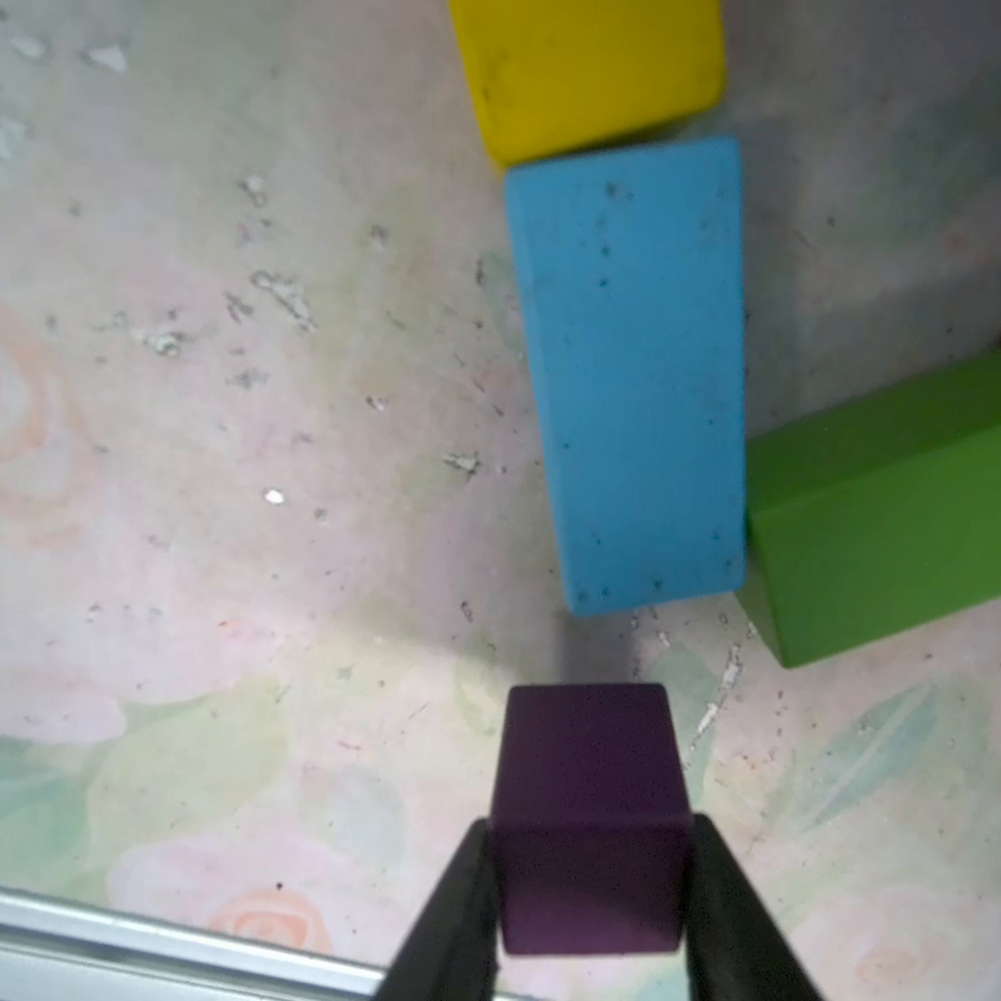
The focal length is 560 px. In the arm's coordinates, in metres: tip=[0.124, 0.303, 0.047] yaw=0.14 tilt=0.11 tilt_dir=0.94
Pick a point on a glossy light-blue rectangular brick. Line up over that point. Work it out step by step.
Glossy light-blue rectangular brick: pixel (636, 372)
Spot straight below the gripper: (576, 832)
Error right in the picture ≈ 0.008 m
Error up in the picture ≈ 0.071 m
Picture right, in the arm's axes = (cos(yaw), sin(yaw)) = (cos(0.14), sin(0.14)) = (0.990, 0.140)
Picture up, in the arm's axes = (-sin(yaw), cos(yaw)) = (-0.140, 0.990)
Move = error right * picture right + error up * picture up = 0.008 * (0.990, 0.140) + 0.071 * (-0.140, 0.990) = (-0.002, 0.071) m
Goal = tip + move = (0.124, 0.303) + (-0.002, 0.071) = (0.122, 0.374) m
Distance to move = sqrt((-0.002)^2 + 0.071^2) = 0.071 m
Lined up already (within 0.02 m)? 0.071 >= 0.02, so no
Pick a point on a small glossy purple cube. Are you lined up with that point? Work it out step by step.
Small glossy purple cube: pixel (583, 772)
Spot straight below the gripper: (576, 832)
Error right in the picture ≈ 0.001 m
Error up in the picture ≈ 0.014 m
Picture right, in the arm's axes = (cos(yaw), sin(yaw)) = (cos(0.14), sin(0.14)) = (0.990, 0.140)
Picture up, in the arm's axes = (-sin(yaw), cos(yaw)) = (-0.140, 0.990)
Move = error right * picture right + error up * picture up = 0.001 * (0.990, 0.140) + 0.014 * (-0.140, 0.990) = (-0.001, 0.014) m
Goal = tip + move = (0.124, 0.303) + (-0.001, 0.014) = (0.123, 0.317) m
Distance to move = sqrt((-0.001)^2 + 0.014^2) = 0.014 m
Lined up (within 0.02 m)? 0.014 < 0.02, so yes
